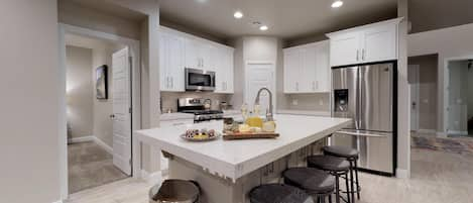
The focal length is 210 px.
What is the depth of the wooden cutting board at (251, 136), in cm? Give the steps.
Opposite edges: (222, 137), (279, 134)
True size: about 38.5 cm
Apparent size = sqrt((279 - 222)^2 + (137 - 134)^2) = 57 px
Distance from the camera = focal length * true size / apparent size = 210 * 38.5 / 57 = 141.8 cm
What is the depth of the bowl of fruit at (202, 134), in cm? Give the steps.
Opposite edges: (181, 135), (220, 135)
True size: about 26.1 cm
Apparent size = 220 - 181 = 39 px
Distance from the camera = focal length * true size / apparent size = 210 * 26.1 / 39 = 140.5 cm
